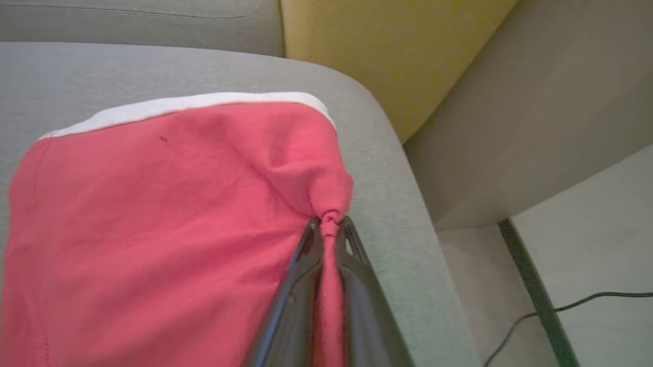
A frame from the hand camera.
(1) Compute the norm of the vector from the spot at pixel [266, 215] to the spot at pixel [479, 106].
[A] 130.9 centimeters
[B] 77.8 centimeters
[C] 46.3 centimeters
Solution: C
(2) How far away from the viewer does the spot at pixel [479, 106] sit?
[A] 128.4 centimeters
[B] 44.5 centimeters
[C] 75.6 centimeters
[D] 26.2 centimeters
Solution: B
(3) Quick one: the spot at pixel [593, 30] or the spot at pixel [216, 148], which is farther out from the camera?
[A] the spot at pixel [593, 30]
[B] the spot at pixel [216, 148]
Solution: A
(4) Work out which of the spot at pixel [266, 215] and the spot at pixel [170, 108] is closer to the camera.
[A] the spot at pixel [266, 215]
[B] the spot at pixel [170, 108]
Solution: A
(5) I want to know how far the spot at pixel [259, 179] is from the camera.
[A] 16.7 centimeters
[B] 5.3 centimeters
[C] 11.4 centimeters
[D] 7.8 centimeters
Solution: A
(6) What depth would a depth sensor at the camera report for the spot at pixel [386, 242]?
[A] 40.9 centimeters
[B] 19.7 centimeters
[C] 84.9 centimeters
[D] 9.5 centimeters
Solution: B
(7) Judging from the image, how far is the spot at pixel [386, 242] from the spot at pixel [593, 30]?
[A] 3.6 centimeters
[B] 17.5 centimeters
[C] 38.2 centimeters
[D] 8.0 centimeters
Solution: C
